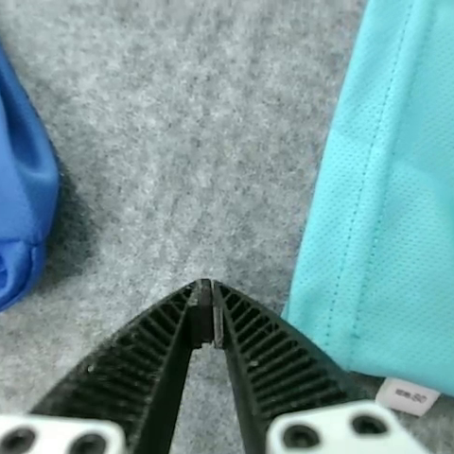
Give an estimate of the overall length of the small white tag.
1.6 centimetres.

